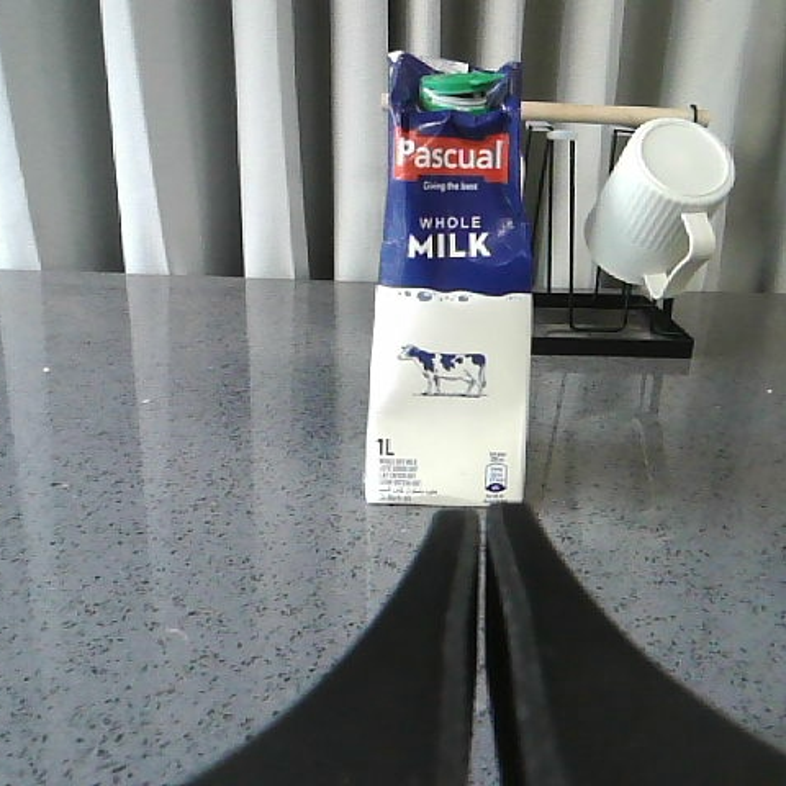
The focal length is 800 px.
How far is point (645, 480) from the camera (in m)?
0.420
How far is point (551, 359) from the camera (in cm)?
59.0
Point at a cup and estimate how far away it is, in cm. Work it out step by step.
Pixel: (650, 233)
Opposite edges: (624, 280), (707, 131)
Apparent size = √((707 − 624)² + (280 − 131)²) = 171 px
Real size ≈ 11.8 cm
Distance from the camera = focal length × real size / apparent size = 800 × 11.8 / 171 = 55.2 cm
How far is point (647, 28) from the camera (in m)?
0.756
